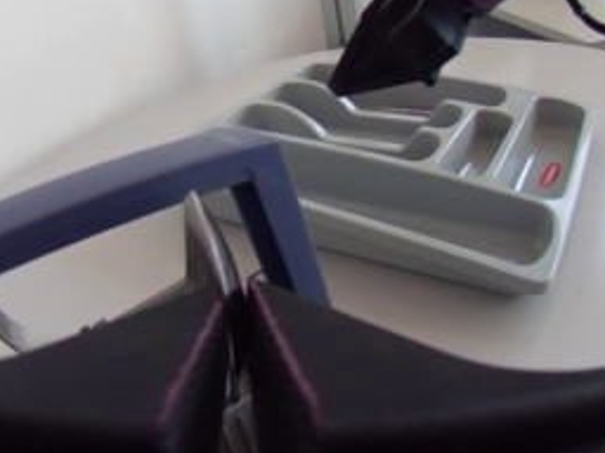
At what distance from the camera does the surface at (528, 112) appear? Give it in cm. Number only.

48.8

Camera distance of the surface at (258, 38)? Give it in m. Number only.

1.064

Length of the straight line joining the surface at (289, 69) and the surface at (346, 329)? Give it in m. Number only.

0.807

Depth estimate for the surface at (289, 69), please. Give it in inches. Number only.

33.0

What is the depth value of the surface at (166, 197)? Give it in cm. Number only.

11.5

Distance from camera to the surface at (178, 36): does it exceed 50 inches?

No

